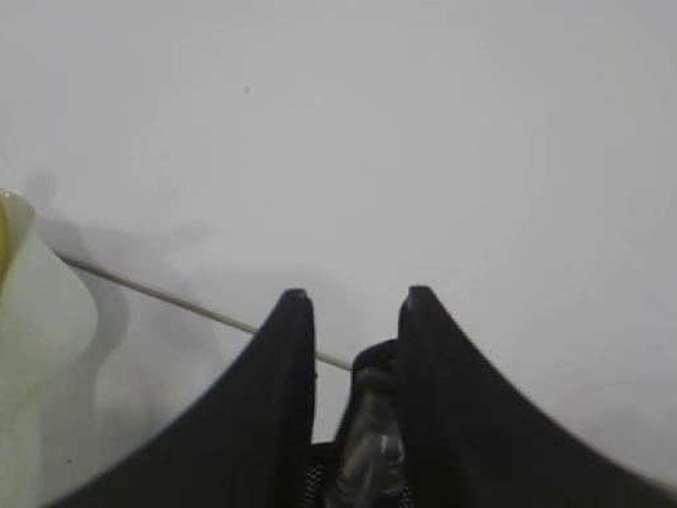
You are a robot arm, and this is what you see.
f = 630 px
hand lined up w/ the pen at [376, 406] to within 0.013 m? No
